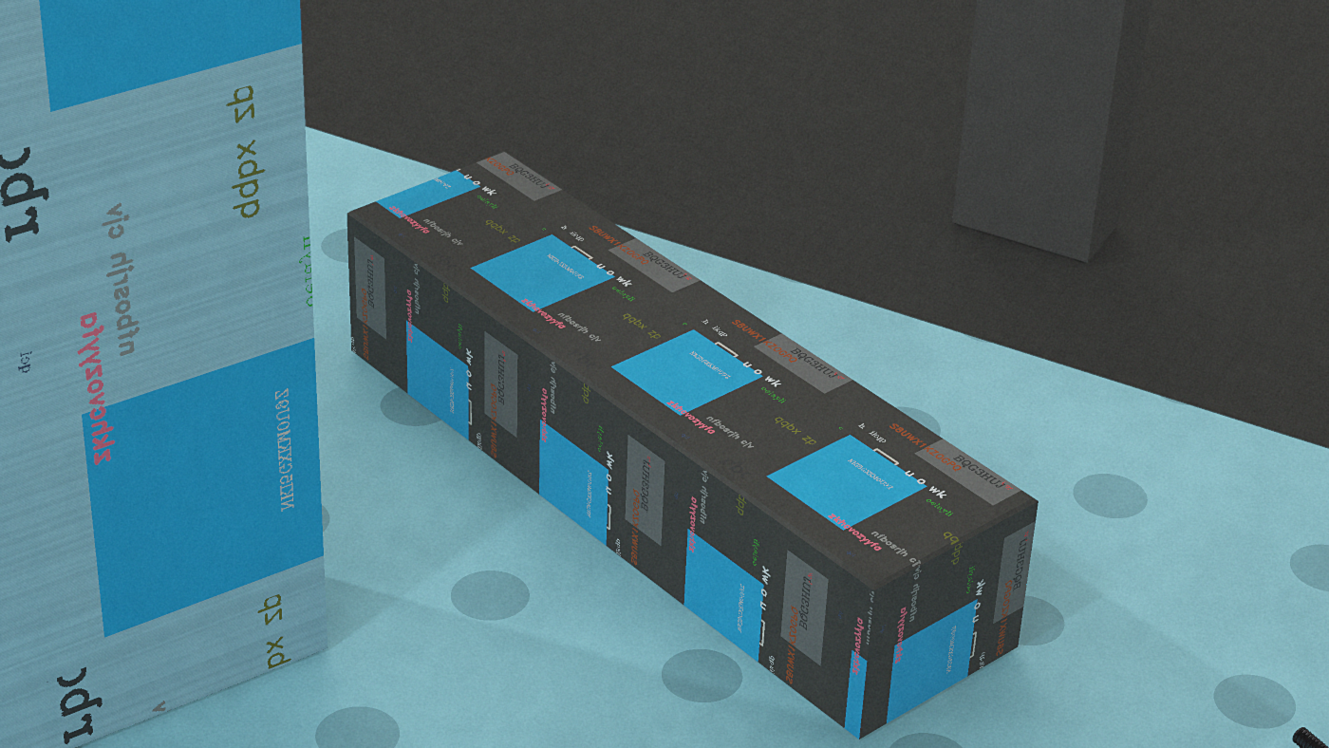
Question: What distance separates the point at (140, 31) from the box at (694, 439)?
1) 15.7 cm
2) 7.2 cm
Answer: 1

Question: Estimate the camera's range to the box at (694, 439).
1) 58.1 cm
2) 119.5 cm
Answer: 1

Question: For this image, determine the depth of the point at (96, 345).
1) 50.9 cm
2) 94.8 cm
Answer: 1

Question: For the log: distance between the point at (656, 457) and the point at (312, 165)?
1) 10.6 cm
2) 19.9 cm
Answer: 2

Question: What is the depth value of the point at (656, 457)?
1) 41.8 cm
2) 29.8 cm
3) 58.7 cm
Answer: 3

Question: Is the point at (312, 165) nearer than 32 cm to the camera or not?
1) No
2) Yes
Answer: 1

